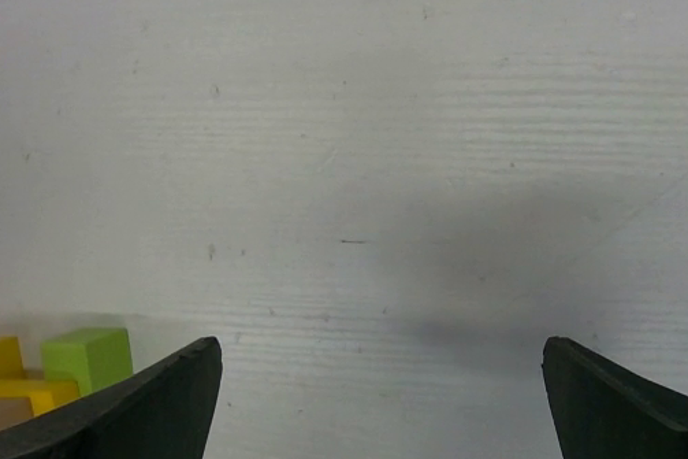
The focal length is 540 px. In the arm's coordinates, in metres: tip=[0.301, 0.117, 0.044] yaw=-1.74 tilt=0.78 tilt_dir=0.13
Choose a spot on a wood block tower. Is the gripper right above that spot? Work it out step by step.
Wood block tower: at (85, 356)
Spot straight below the gripper: (427, 301)
Gap right in the picture ≈ -0.138 m
Gap up in the picture ≈ -0.027 m
Picture right, in the arm's axes = (cos(yaw), sin(yaw)) = (cos(-1.74), sin(-1.74)) = (-0.168, -0.986)
Picture up, in the arm's axes = (-sin(yaw), cos(yaw)) = (0.986, -0.168)
Move = gap right · picture right + gap up · picture up = -0.138 · (-0.168, -0.986) + (-0.027) · (0.986, -0.168) = (-0.003, 0.141) m
Target = tip + move = (0.301, 0.117) + (-0.003, 0.141) = (0.298, 0.258) m
Distance to move = √((-0.003)² + 0.141²) = 0.141 m
Lined up (within 0.02 m)? 0.141 ≥ 0.02, so no
